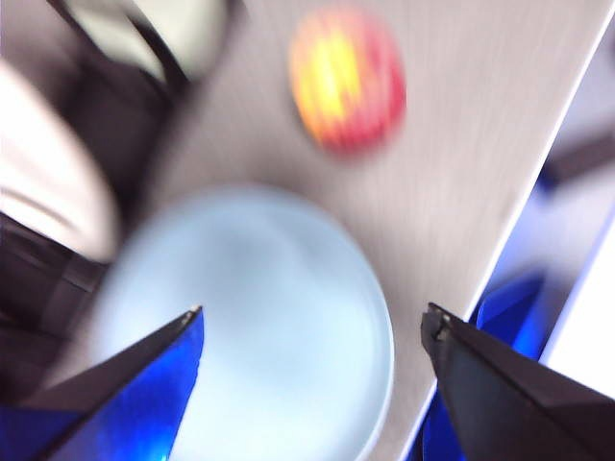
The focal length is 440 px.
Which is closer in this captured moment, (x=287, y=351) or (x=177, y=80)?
(x=287, y=351)

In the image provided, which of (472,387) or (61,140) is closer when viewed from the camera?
(472,387)

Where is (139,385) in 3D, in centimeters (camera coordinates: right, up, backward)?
(-2.9, -2.5, -7.2)

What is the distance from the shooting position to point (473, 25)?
310 millimetres

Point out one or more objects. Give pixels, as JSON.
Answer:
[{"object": "blue plate", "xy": [250, 327]}]

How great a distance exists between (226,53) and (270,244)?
0.166 m

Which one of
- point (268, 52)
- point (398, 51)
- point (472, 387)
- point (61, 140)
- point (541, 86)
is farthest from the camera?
point (268, 52)

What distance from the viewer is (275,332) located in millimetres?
302

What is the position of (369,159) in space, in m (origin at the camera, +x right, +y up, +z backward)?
(0.040, 0.052, -0.316)

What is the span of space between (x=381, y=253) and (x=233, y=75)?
0.186 meters

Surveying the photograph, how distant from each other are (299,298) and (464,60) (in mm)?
203

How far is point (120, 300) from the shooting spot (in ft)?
1.009

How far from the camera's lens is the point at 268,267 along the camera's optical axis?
311 mm

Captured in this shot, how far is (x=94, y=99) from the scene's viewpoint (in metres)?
0.365

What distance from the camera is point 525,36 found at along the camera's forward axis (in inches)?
11.82

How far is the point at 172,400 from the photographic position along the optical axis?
80mm

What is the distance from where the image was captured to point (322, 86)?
26.7cm

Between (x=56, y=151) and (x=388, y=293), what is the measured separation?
0.229m
